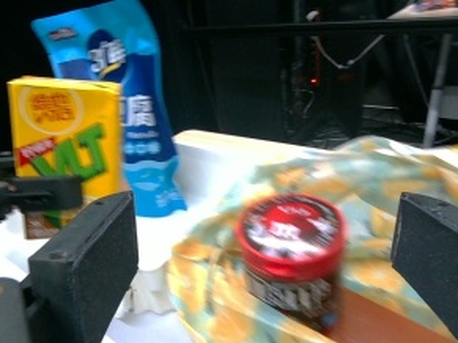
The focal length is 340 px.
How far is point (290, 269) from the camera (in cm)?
18.2
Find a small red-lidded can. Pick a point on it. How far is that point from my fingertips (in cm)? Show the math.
Where the fingertips would meet: pixel (260, 208), depth ~ 11.2 cm
Small red-lidded can: pixel (291, 227), depth ~ 19.7 cm
Ahead = object depth - fingertip depth = 19.7 - 11.2 = 8.5 cm
Right of the fingertips ~ 2.5 cm
Down from the fingertips ~ 1.6 cm
Distance = sqrt(ahead**2 + right**2 + down**2) = sqrt(8.5**2 + 2.5**2 + 1.6**2) = 9.0 cm
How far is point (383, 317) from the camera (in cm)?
22.1
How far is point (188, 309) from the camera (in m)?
0.228
